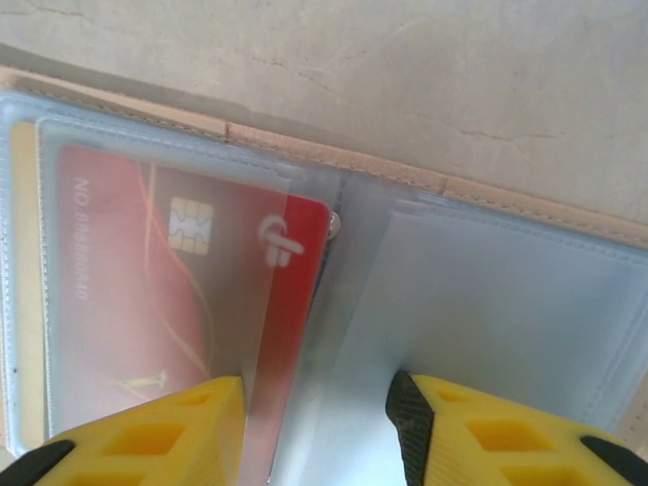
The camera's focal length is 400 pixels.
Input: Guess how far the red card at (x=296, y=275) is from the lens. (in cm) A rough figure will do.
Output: About 8 cm
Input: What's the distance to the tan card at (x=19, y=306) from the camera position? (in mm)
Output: About 93 mm
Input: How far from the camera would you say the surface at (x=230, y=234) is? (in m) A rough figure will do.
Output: About 0.08 m
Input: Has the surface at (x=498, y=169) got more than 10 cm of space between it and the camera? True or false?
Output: False
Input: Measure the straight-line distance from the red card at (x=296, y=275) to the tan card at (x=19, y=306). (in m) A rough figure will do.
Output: About 0.07 m
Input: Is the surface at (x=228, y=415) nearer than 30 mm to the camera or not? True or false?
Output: False
